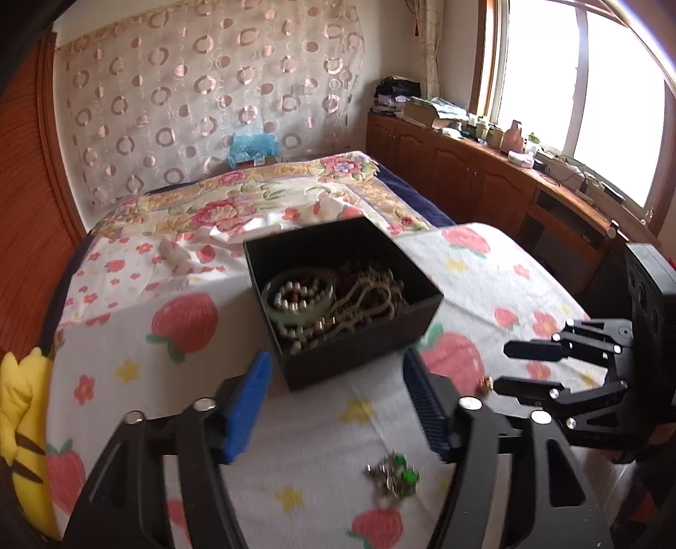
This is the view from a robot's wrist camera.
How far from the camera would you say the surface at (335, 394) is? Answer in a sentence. I'd say 185 millimetres.
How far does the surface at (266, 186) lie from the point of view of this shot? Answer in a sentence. I'd estimate 1068 millimetres.
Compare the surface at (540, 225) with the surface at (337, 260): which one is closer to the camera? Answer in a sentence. The surface at (337, 260) is in front.
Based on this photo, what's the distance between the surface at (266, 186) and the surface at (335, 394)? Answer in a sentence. They're about 1077 millimetres apart.
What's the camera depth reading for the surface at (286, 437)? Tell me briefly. About 158 millimetres.
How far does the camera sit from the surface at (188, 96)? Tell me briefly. About 1173 millimetres.
